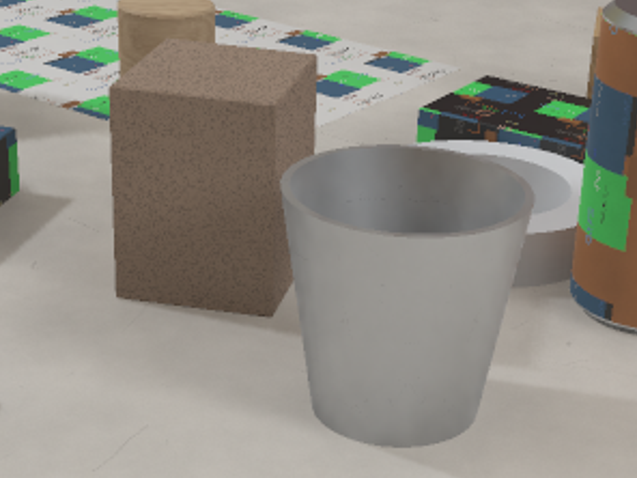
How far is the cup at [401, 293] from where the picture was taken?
Approximately 46.8 centimetres.

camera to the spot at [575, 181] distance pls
Approximately 66.8 centimetres.

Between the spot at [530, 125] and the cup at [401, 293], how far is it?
Approximately 26.9 centimetres.

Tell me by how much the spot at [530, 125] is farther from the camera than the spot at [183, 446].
Approximately 22.0 centimetres.

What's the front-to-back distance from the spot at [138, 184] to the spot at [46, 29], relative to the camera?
Approximately 36.2 centimetres.

